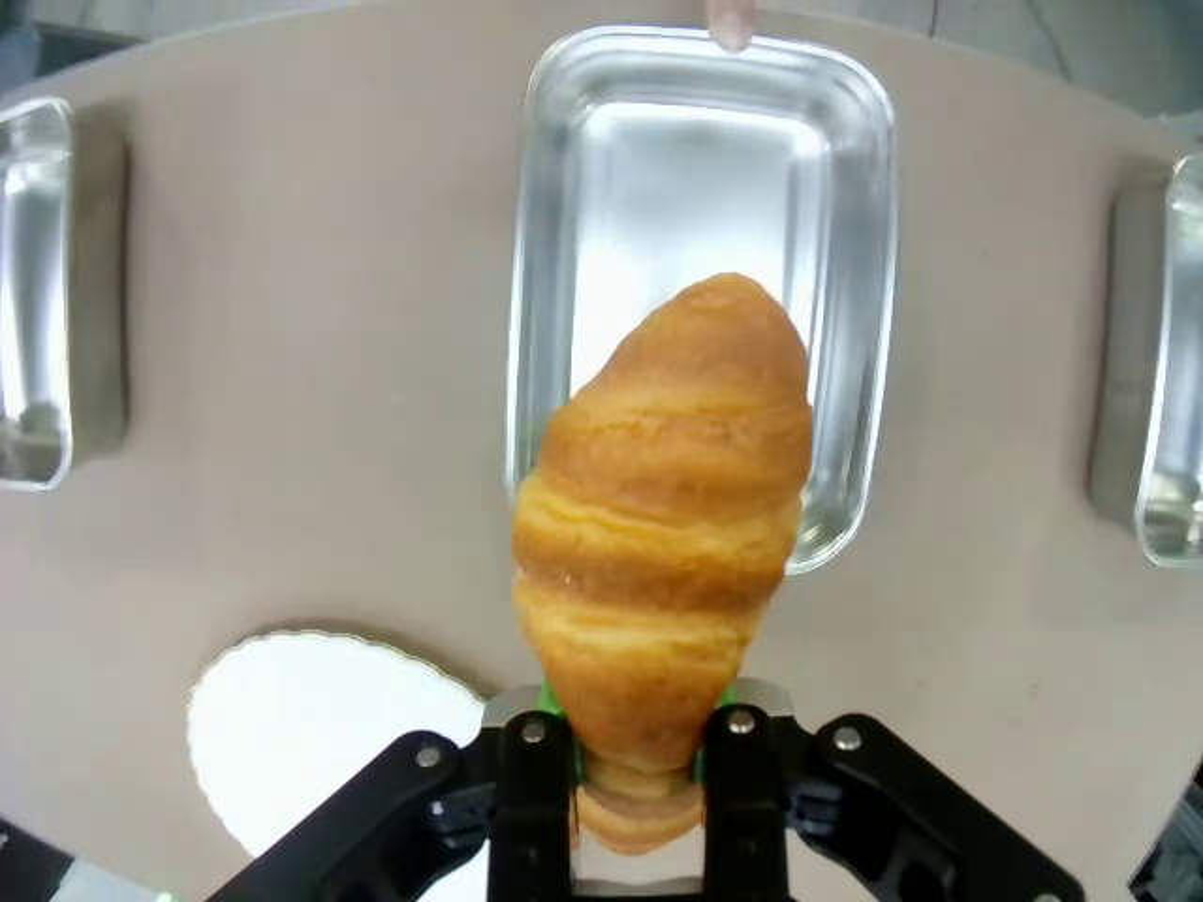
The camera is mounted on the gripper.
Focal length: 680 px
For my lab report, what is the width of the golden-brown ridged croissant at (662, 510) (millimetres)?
around 47 mm
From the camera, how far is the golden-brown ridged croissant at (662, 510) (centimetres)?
around 10.7 cm
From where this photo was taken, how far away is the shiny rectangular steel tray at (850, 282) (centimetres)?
around 24.0 cm
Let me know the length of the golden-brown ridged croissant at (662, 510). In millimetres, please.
around 87 mm
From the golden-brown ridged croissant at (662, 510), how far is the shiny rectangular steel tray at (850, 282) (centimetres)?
around 17.5 cm
